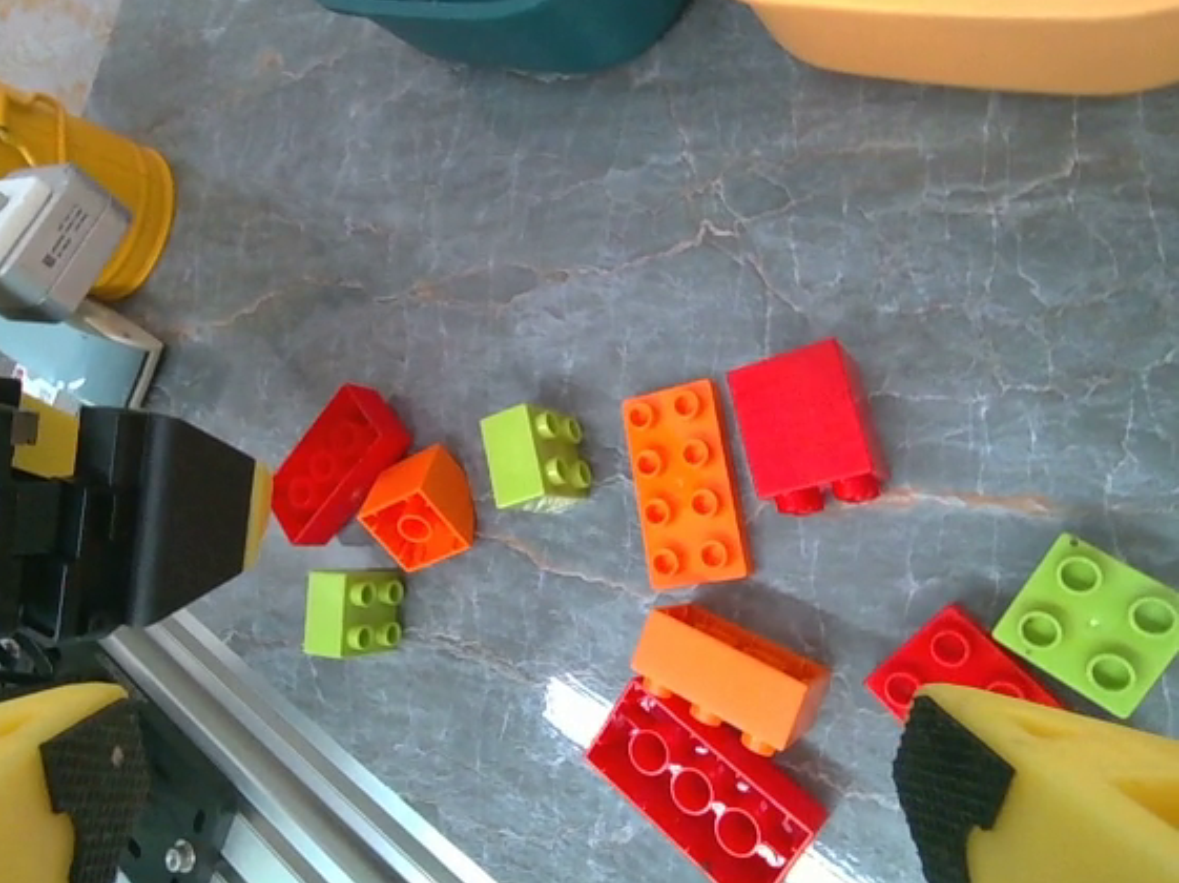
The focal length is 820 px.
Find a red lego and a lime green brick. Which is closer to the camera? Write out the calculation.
Red lego: at (808, 436), depth ≈ 22.3 cm
Lime green brick: at (1091, 621), depth ≈ 19.3 cm
Depths: 19.3 < 22.3
Closer to the camera: lime green brick
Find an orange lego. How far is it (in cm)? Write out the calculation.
Pixel: (696, 541)
Opposite edges: (668, 390), (702, 580)
Span in pixels = √((702 − 668)² + (580 − 390)²) = 193 px
True span ≈ 6.2 cm
Depth = focal length × true span ÷ span in pixels = 820 × 6.2 ÷ 193 = 26.3 cm
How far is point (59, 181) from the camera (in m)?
0.231
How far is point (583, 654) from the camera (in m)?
0.284
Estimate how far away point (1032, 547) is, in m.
0.218
